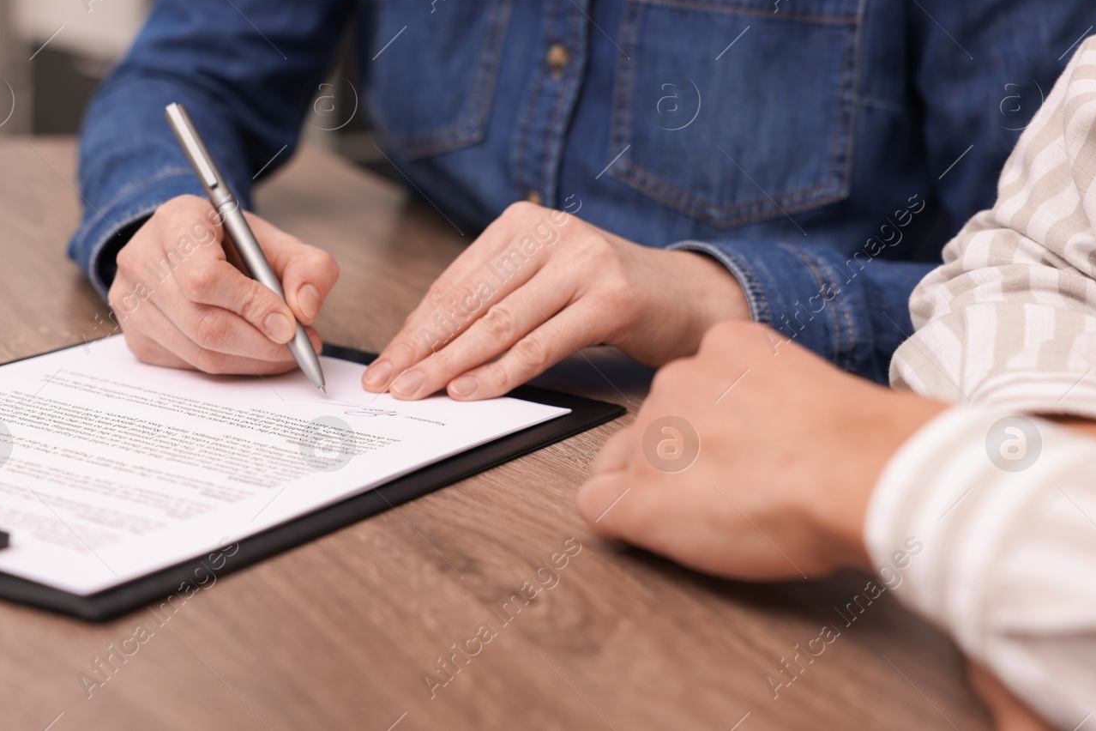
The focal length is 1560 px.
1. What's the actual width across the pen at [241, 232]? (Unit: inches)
0.3
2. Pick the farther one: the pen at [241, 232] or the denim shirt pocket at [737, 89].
denim shirt pocket
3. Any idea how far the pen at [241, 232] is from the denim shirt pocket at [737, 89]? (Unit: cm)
27.3
